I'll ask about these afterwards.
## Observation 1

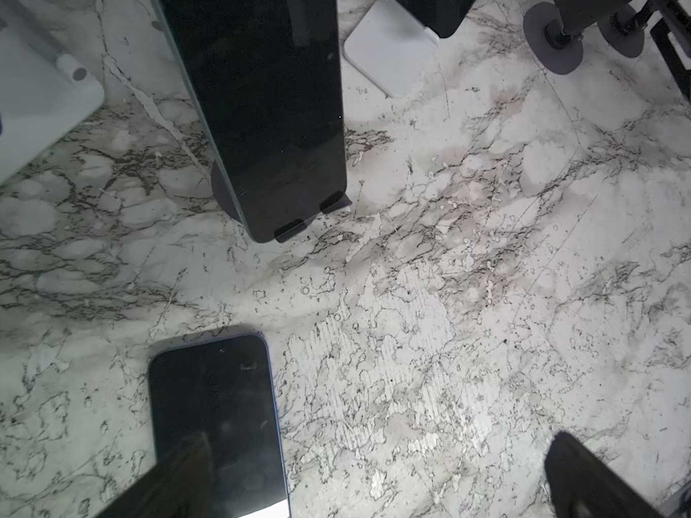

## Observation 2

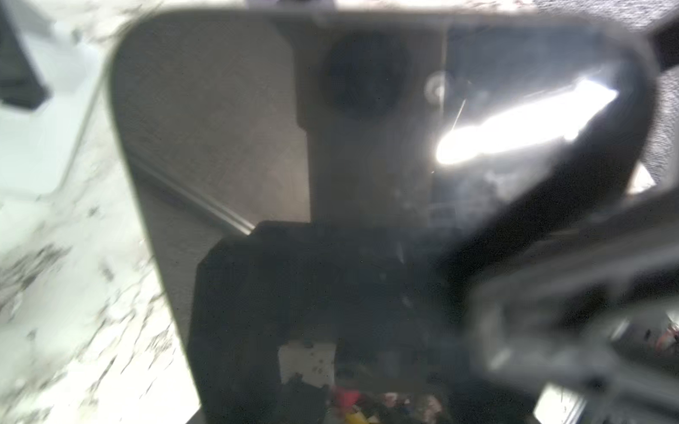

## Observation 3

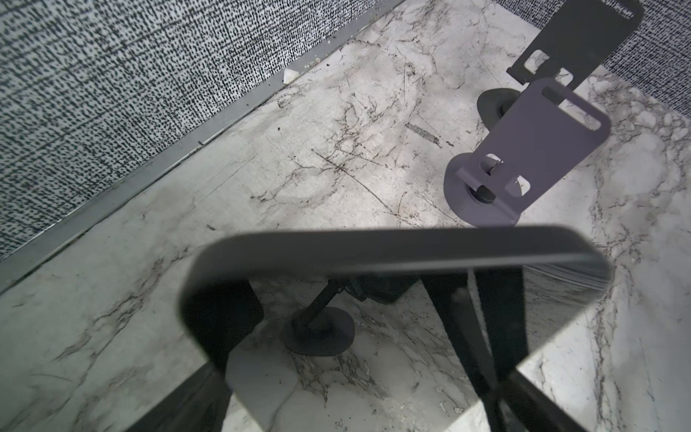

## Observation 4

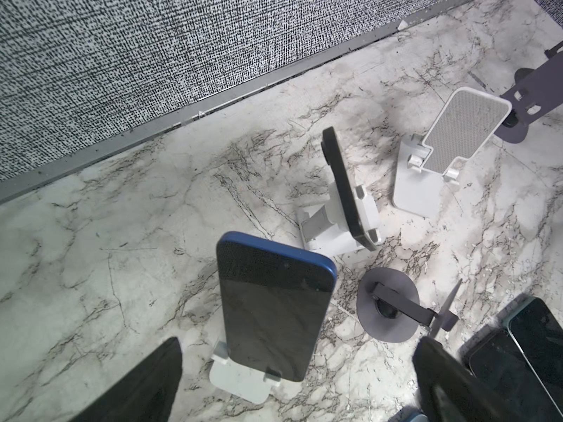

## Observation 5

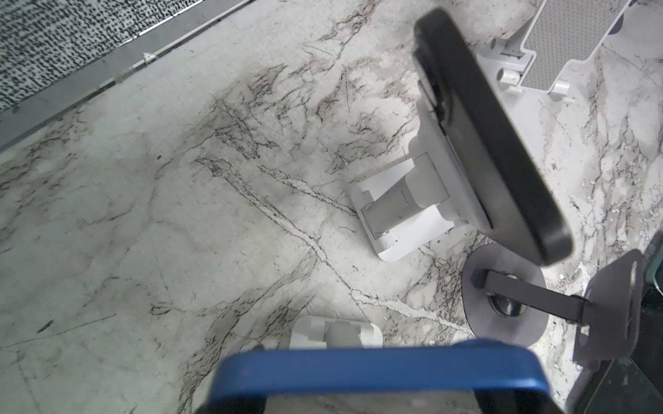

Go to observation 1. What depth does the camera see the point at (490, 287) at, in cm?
30.1 cm
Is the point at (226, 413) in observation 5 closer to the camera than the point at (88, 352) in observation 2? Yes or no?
yes
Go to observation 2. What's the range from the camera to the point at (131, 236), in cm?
21.3 cm
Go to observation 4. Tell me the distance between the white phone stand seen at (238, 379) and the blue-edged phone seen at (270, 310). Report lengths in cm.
14.6 cm
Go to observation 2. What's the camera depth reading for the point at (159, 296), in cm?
20.9 cm
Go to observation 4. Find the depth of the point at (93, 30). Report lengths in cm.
26.0 cm
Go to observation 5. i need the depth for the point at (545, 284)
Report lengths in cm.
23.1 cm
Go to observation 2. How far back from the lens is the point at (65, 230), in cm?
20.4 cm
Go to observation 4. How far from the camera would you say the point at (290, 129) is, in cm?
35.1 cm
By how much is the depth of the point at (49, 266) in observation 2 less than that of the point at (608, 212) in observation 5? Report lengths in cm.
5.2 cm
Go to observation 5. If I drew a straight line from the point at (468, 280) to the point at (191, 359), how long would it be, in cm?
21.2 cm
